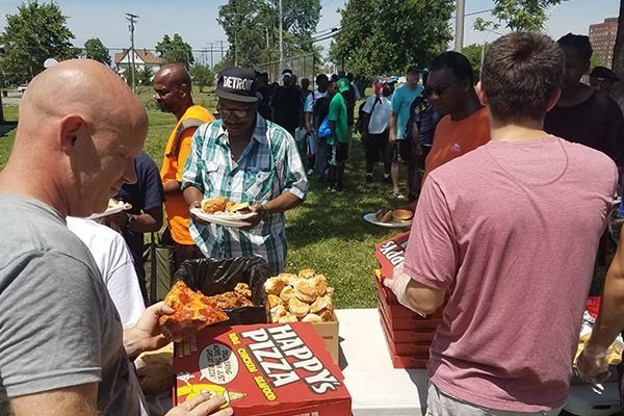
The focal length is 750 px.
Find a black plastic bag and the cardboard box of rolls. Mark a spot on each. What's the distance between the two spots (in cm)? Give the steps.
Black plastic bag: pixel (229, 280), depth ≈ 240.2 cm
Cardboard box of rolls: pixel (304, 304), depth ≈ 219.8 cm
Offset in the image plane ≈ 24.7 cm
Depth offset = 240.2 − 219.8 = 20.4 cm
Total distance = √(offset in the image plane² + depth offset²) = √(24.7² + 20.4²) = 32.0 cm
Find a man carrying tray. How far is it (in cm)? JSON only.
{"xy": [244, 173], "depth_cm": 282.9}
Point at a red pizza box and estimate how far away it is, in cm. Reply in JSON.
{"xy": [401, 310], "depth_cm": 225.3}
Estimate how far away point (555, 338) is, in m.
1.810
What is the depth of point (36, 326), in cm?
133.1
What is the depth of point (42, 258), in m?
1.348
